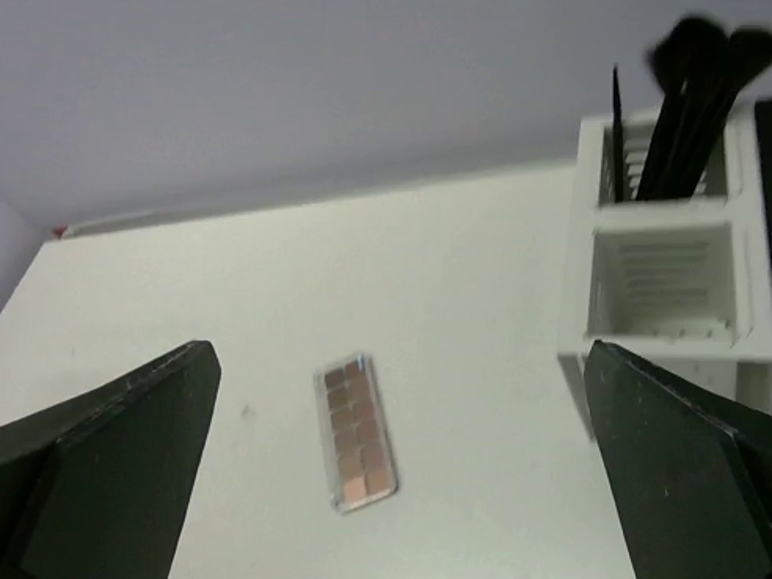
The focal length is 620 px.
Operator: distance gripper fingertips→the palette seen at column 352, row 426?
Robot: 36.3 cm
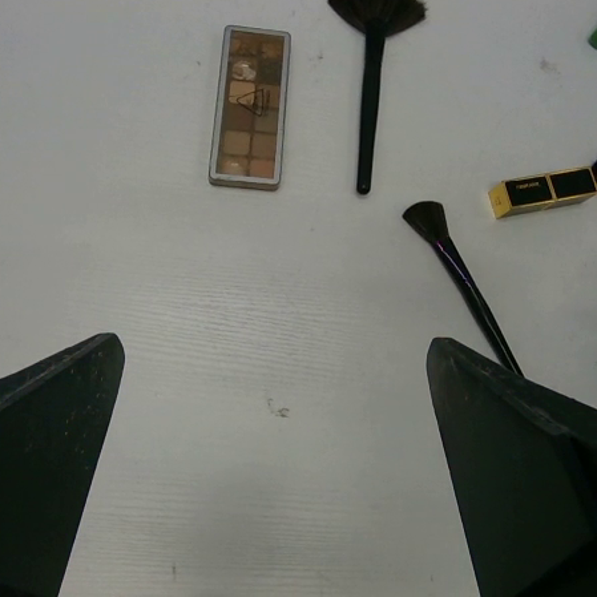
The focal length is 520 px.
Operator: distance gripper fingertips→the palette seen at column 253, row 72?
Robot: 30.3 cm
